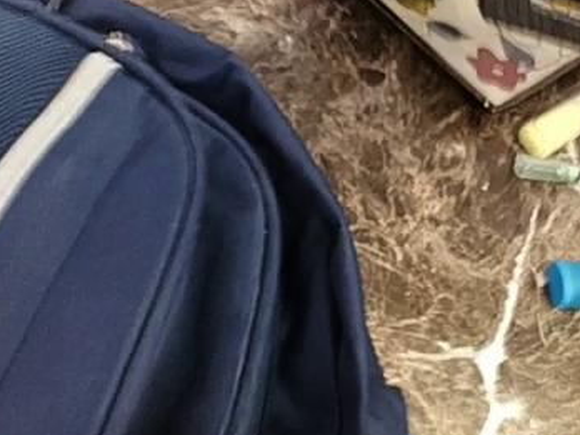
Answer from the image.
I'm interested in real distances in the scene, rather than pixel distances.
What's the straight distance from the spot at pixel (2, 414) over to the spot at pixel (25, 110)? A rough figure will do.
Estimated: 9 centimeters.
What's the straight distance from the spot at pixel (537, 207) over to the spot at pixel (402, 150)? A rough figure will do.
Estimated: 8 centimeters.
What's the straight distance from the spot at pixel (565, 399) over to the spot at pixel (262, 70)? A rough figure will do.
Estimated: 24 centimeters.
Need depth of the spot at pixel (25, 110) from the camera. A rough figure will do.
The camera is 16 centimeters from the spot at pixel (25, 110).
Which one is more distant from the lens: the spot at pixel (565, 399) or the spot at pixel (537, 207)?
I think the spot at pixel (537, 207).
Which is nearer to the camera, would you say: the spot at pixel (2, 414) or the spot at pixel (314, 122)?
Should be the spot at pixel (2, 414).
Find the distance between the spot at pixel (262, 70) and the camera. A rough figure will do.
Roughly 32 centimeters from the viewpoint.
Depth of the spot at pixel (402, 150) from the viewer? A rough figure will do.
I'd estimate 31 centimeters.
